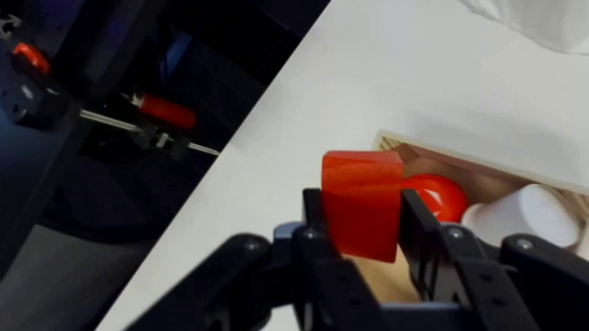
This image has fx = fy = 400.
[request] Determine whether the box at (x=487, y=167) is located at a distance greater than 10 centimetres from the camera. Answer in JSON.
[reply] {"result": true}
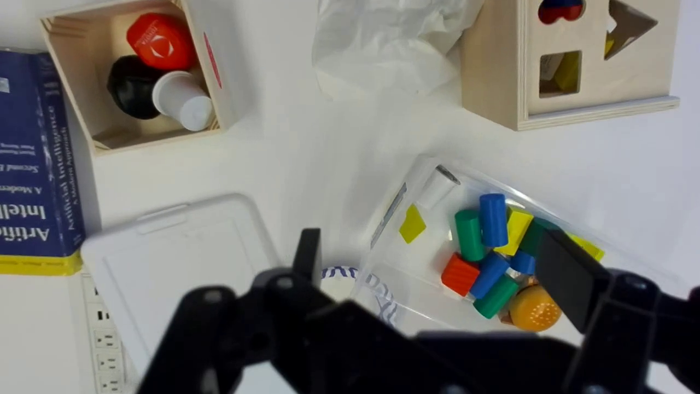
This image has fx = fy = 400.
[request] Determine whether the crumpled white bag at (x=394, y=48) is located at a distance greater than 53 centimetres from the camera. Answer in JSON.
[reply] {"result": false}
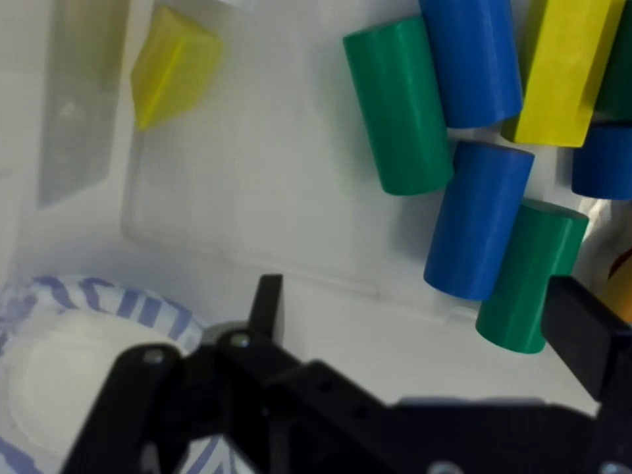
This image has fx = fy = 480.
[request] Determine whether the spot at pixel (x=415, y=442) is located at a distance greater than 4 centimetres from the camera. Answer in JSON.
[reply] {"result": true}
